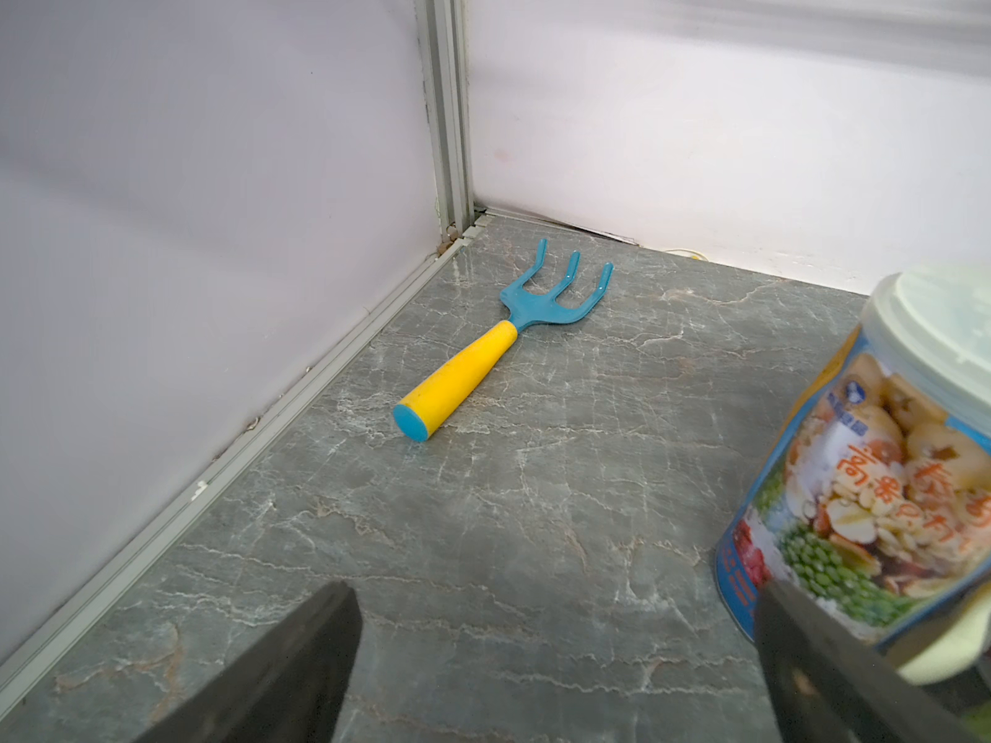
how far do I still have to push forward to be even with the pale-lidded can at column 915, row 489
2.1 centimeters

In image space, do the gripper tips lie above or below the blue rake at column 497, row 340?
below

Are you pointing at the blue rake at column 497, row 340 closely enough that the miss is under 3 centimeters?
no

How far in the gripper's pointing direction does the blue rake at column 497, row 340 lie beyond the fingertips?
20.1 centimeters

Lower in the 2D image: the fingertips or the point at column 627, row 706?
the point at column 627, row 706

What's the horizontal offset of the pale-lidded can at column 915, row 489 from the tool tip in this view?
9.5 centimeters to the right

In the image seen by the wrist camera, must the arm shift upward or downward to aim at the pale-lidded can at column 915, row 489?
up

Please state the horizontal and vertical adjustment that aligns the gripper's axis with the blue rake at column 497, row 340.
3.6 centimeters to the left / 2.7 centimeters down

